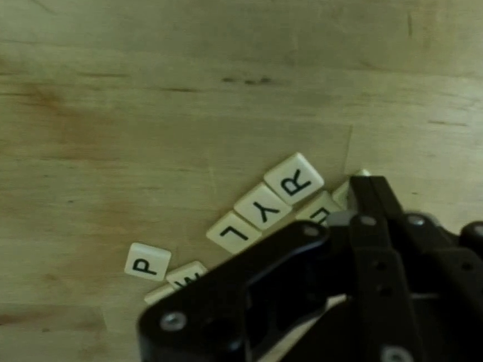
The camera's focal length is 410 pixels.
Set the gripper width for the tile @ (295,180): how wide is it? I need it in inches. Digits only.
=> 0.8
